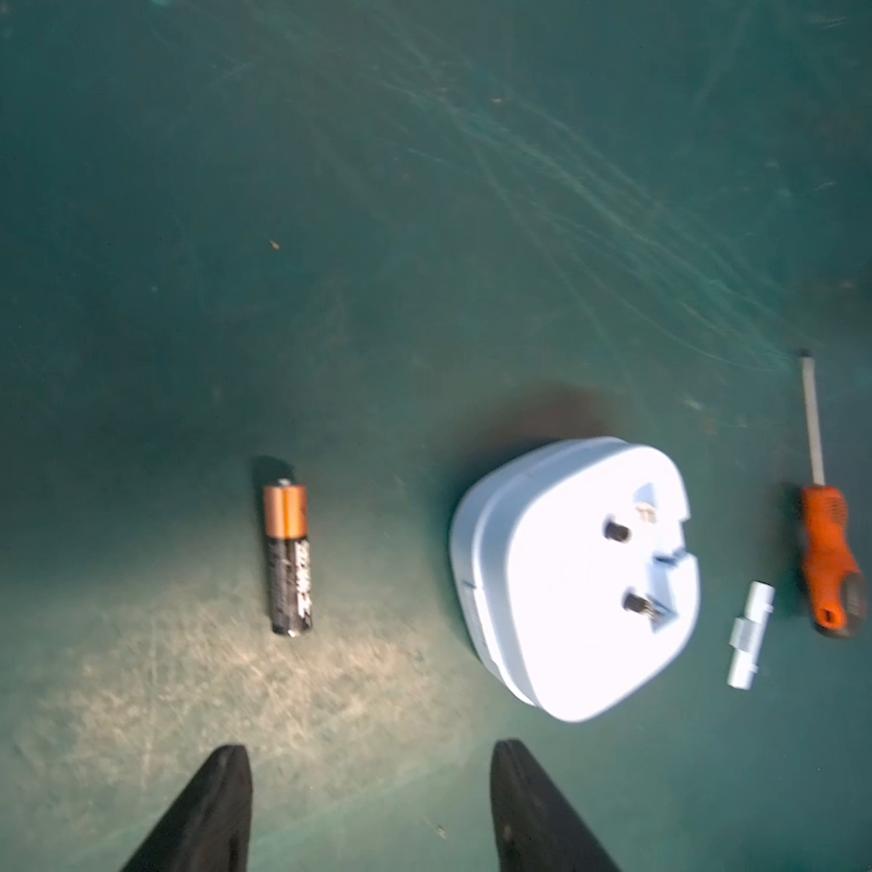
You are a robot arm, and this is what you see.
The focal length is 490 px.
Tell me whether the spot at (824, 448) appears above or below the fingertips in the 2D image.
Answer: In the 2D image, the spot at (824, 448) is above the fingertips.
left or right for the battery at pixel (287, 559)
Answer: Horizontally, the battery at pixel (287, 559) is offset from the gripper to the left.
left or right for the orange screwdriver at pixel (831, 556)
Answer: Horizontally, the orange screwdriver at pixel (831, 556) is offset from the gripper to the right.
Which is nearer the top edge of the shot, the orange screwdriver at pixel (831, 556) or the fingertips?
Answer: The orange screwdriver at pixel (831, 556) is nearer the top of the shot than the fingertips.
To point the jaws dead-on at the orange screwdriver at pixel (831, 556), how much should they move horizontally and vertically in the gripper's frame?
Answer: Aligning the claw with the orange screwdriver at pixel (831, 556) in the end effector's frame takes 249 mm right and 70 mm down.
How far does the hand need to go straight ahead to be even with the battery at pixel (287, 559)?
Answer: Ignoring sideways offset, the battery at pixel (287, 559) is ahead of the fingertips along the approach axis by 70 mm.
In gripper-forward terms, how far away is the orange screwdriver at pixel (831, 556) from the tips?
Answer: Ignoring sideways offset, the orange screwdriver at pixel (831, 556) is ahead of the fingertips along the approach axis by 155 mm.
